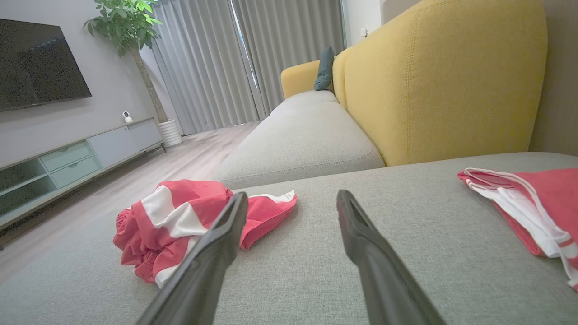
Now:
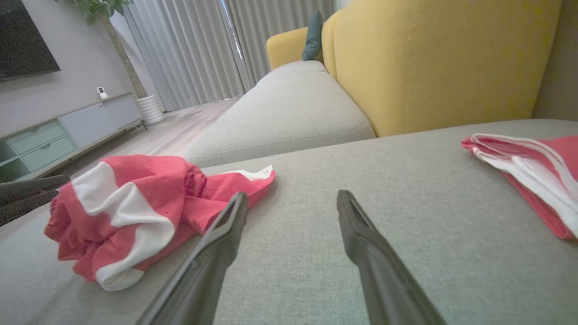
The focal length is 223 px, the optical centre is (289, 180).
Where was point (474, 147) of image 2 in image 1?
[467, 179]
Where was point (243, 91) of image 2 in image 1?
[257, 117]
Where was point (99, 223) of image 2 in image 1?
[158, 234]
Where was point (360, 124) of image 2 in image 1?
[370, 153]
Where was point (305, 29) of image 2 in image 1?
[317, 62]
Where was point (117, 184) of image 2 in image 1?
[174, 203]
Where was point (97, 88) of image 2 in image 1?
[123, 112]
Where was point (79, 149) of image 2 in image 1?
[103, 168]
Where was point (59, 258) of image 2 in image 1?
[122, 263]
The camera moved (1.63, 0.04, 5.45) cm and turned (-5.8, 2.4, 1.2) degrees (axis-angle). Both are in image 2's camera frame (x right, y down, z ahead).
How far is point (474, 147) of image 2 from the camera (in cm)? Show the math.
Same point in image 1: (467, 179)
Lens distortion: small
Corrected for the turn = (467, 179) rotated by (5.8, -2.4, -1.2) degrees = (453, 153)
Shift in x = 453 - 474 = -21 px
Pixels from centre = 453 - 289 = 164 px
Depth = (focal length * move right - pixels from centre * move ahead) / shift = (223 * 1.63 - 164 * 5.45) / (-21) = (363.49 - 893.8) / (-21) = -530.31 / (-21) = 25.3 cm
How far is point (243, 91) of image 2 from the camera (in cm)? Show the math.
Same point in image 1: (257, 117)
Lens distortion: small
Corrected for the turn = (257, 117) rotated by (5.8, -2.4, -1.2) degrees = (244, 92)
Shift in x = 244 - 243 = 1 px, too small to triangulate
Depth by eye: about 372.7 cm
